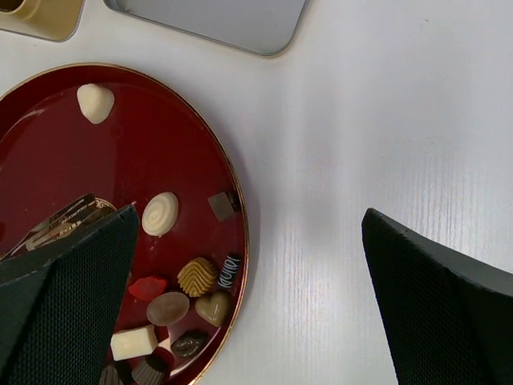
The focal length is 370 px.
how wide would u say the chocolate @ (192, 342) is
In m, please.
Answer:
0.019 m
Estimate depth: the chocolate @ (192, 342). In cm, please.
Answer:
29.5 cm
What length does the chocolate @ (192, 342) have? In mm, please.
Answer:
28 mm
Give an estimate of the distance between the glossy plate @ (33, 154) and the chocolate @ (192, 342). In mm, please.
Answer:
230 mm
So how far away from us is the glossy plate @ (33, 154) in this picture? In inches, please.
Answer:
13.9 in
